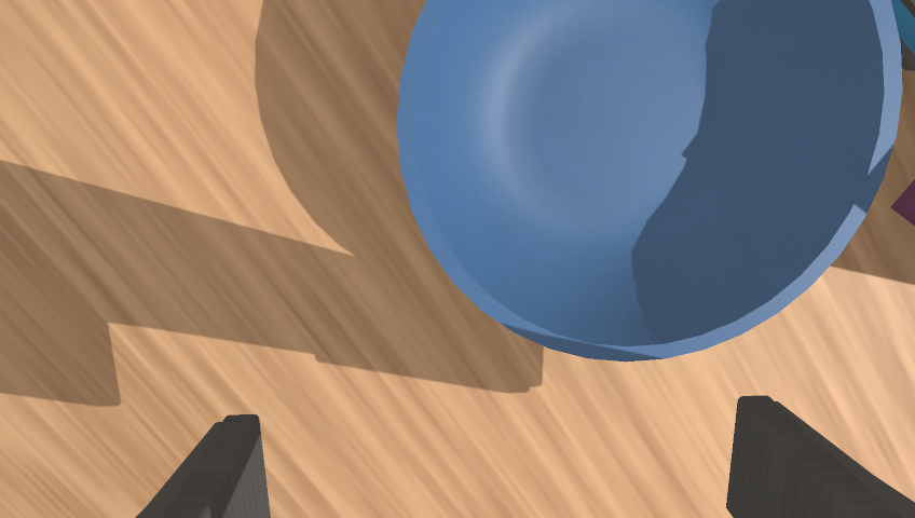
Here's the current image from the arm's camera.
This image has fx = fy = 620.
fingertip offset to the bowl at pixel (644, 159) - 1.2 inches right / 2.0 inches up / 1.0 inches forward
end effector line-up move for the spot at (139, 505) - 3.2 inches left / 1.2 inches down
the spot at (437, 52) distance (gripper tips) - 2.8 inches
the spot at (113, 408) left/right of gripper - left
